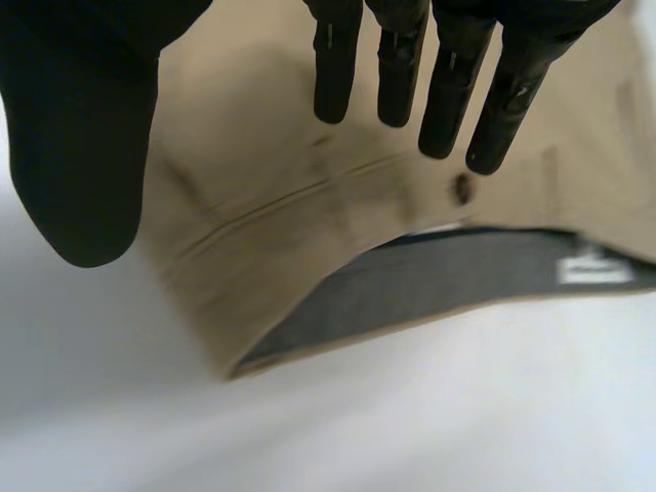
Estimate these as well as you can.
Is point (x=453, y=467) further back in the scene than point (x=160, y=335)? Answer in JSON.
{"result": true}
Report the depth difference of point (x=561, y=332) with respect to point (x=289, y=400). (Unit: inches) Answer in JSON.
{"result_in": 2.2}
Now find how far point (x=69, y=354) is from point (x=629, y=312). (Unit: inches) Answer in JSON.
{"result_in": 13.2}
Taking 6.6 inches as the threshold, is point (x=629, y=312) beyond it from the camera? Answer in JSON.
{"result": true}
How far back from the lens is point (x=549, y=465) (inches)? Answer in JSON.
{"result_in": 9.5}
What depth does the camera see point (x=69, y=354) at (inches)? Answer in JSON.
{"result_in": 6.6}
